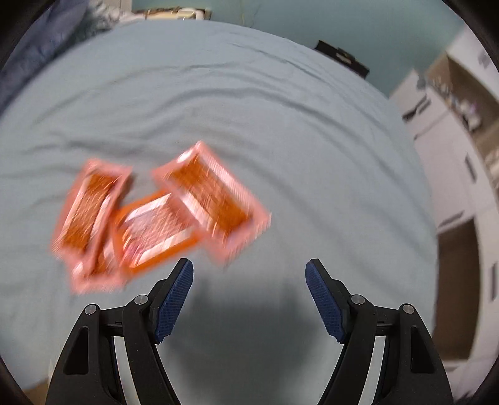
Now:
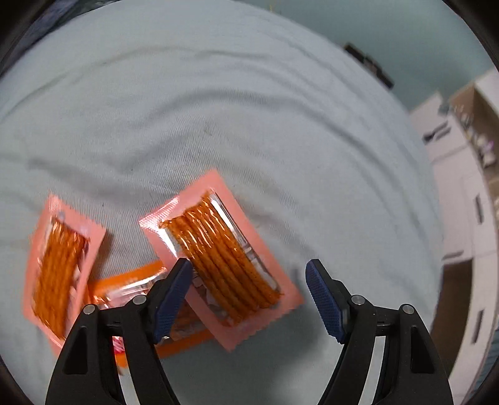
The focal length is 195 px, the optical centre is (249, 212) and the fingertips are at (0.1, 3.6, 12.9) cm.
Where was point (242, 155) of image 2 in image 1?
[221, 126]
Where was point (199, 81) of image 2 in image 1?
[185, 86]
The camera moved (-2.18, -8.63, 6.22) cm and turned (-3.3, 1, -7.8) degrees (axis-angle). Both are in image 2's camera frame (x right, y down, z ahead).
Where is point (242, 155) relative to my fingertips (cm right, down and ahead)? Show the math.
In image 1: (221, 126)
Lens distortion: too large to triangulate
Estimated depth: about 18.4 cm
Right of the camera = (x - centre x) * depth / focal length = (242 - 249) * 18.4 / 195 = -0.7 cm
Down from the camera = (y - centre y) * depth / focal length = (155 - 212) * 18.4 / 195 = -5.4 cm
Offset = (right, down, depth) - fingertips = (-0.7, -5.4, 18.4) - (0.1, 3.6, 12.9) = (-0.8, -9.0, 5.5) cm
Is that point where the fingertips would close? no
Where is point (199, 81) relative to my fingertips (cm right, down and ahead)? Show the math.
In image 1: (185, 86)
Lens distortion: too large to triangulate
Estimated depth: about 19.4 cm
Right of the camera: about -6.2 cm
Down from the camera: about -16.1 cm
Offset = (right, down, depth) - fingertips = (-6.2, -16.1, 19.4) - (0.1, 3.6, 12.9) = (-6.3, -19.7, 6.5) cm
Is that point where the fingertips would close? no
